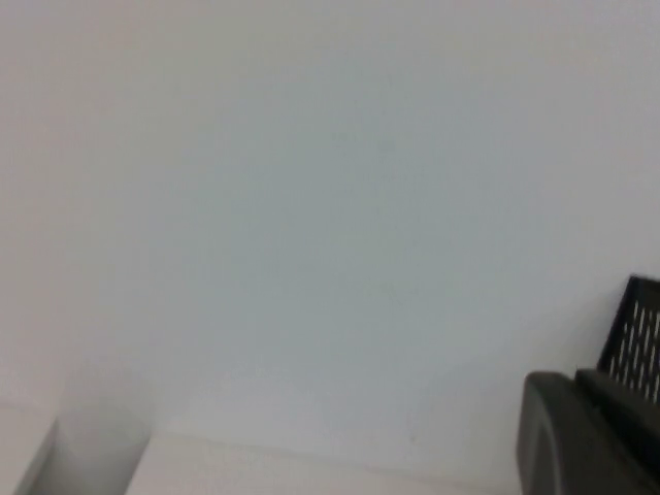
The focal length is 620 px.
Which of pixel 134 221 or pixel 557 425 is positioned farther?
pixel 134 221

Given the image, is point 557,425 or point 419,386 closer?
point 557,425

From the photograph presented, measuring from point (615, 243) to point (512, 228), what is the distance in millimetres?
94

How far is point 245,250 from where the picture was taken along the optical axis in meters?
0.549

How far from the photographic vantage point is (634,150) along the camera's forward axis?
1.735 feet

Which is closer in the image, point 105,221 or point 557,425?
point 557,425

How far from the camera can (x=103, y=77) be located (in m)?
0.492

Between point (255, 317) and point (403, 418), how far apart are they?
0.600ft

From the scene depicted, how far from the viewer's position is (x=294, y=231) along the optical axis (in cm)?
54.5

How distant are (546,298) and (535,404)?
1.664 feet

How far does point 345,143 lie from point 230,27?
127 millimetres

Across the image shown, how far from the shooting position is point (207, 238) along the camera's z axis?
1.783 feet

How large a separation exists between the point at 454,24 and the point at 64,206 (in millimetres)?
351

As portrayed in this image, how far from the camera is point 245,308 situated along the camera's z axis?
0.570 meters

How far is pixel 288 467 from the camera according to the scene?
0.633m

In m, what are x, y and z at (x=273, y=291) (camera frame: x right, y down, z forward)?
(-0.047, 0.033, 0.565)

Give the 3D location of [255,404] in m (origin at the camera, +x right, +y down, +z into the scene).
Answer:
(-0.068, 0.145, 0.603)

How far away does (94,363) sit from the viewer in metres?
0.580

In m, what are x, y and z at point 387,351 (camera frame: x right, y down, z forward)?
(0.059, 0.092, 0.597)

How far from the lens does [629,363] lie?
1.789 ft

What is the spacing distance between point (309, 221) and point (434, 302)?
5.61 inches
